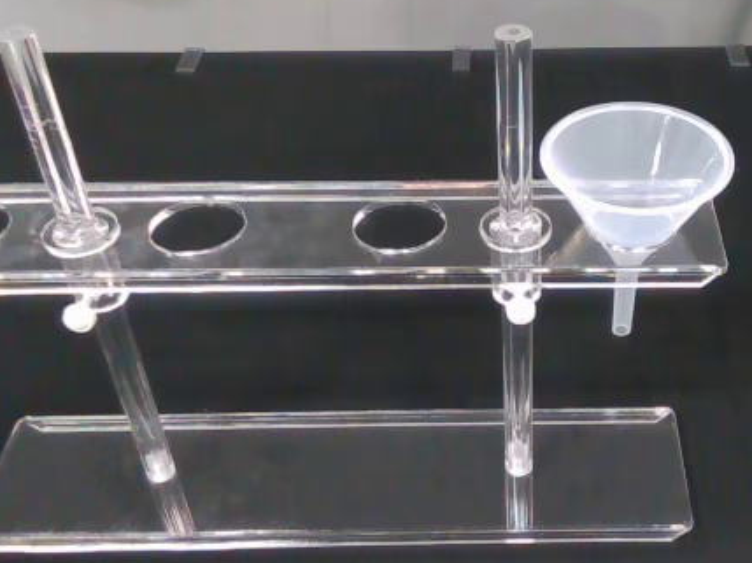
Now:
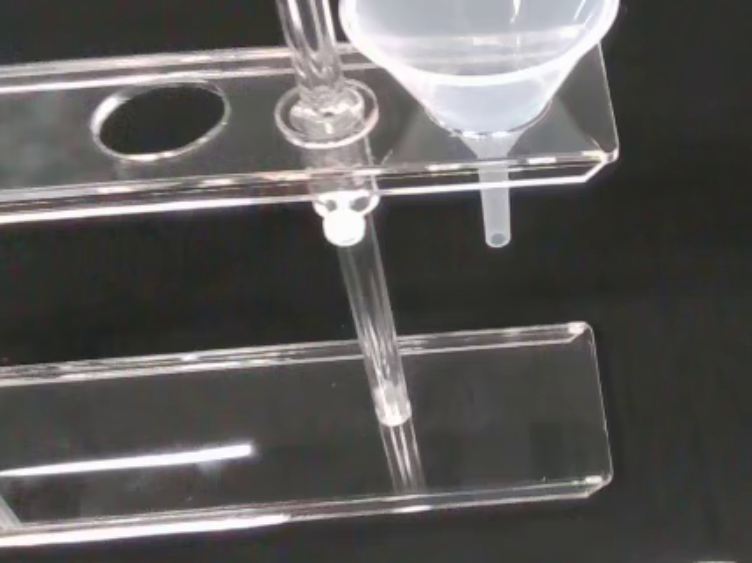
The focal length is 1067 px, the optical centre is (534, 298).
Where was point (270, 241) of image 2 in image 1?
[413, 330]
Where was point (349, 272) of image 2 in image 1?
[507, 350]
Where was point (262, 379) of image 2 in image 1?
[410, 436]
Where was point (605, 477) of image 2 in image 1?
[687, 526]
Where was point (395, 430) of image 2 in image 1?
[518, 480]
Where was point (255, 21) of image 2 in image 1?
[394, 157]
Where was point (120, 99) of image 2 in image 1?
[366, 211]
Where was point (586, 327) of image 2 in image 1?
[670, 411]
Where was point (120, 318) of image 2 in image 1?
[296, 382]
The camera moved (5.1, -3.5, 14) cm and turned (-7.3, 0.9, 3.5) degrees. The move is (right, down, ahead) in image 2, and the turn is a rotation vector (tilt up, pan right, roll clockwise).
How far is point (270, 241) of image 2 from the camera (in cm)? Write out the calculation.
Match in image 1: (413, 330)
Lens distortion: small
With the camera's turn undone = (413, 330) rotated by (7.3, -0.9, -3.5) degrees = (394, 202)
Parallax in x = 394 - 270 = 124 px
Pixels from centre = 394 - 534 = -140 px
Depth = (focal length * move right - pixels from centre * move ahead) / parallax = (1067 * 5.1 - (-140) * 14) / 124 = (5441.7 - (-1960)) / 124 = 7401.7 / 124 = 59.7 cm
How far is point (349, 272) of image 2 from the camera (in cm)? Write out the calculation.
Match in image 1: (507, 350)
Lens distortion: small
With the camera's turn undone = (507, 350) rotated by (7.3, -0.9, -3.5) degrees = (489, 216)
Parallax in x = 489 - 349 = 140 px
Pixels from centre = 489 - 534 = -45 px
Depth = (focal length * move right - pixels from centre * move ahead) / parallax = (1067 * 5.1 - (-45) * 14) / 140 = (5441.7 - (-630)) / 140 = 6071.7 / 140 = 43.4 cm
